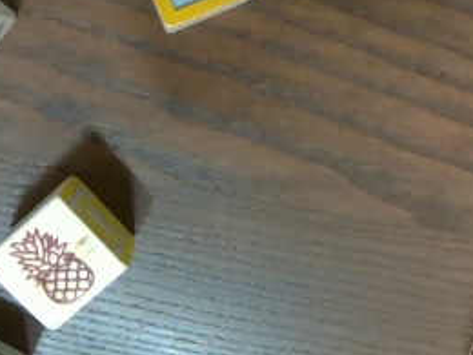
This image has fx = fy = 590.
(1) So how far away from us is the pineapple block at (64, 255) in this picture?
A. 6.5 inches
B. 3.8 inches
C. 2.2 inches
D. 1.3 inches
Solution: A. 6.5 inches
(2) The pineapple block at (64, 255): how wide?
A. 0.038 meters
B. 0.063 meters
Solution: A. 0.038 meters
